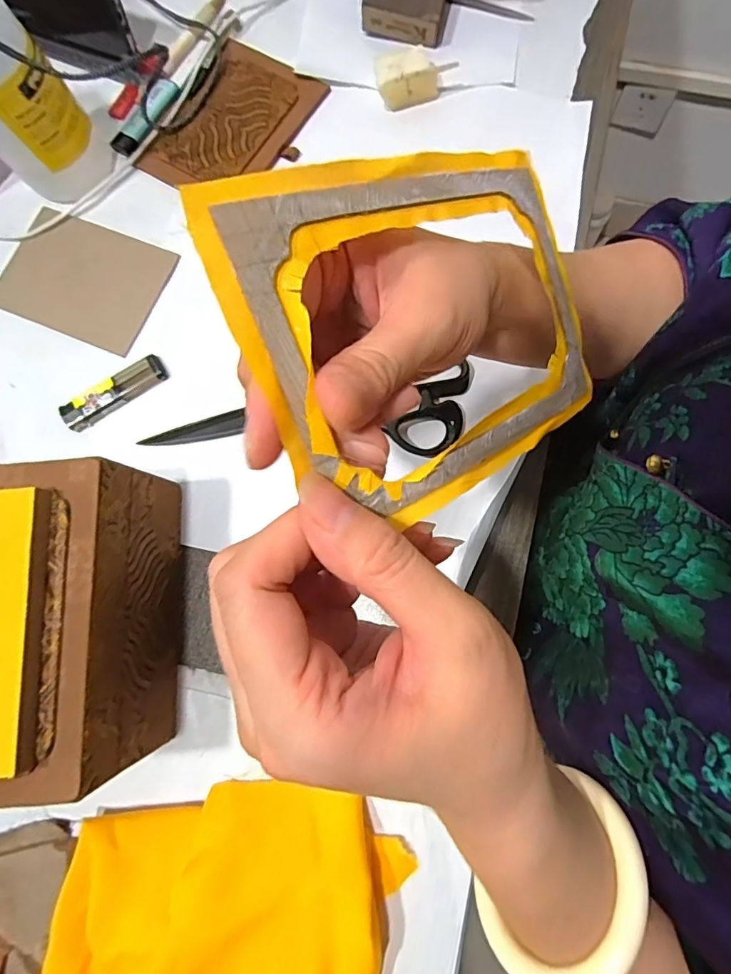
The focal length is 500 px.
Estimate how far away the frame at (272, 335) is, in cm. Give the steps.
Endpoints: (306, 166), (411, 528)
Real size: about 13.2 cm
Apparent size = sqrt((411 - 306)^2 + (528 - 166)^2) = 377 px
Distance from the camera = focal length * real size / apparent size = 500 * 13.2 / 377 = 17.5 cm
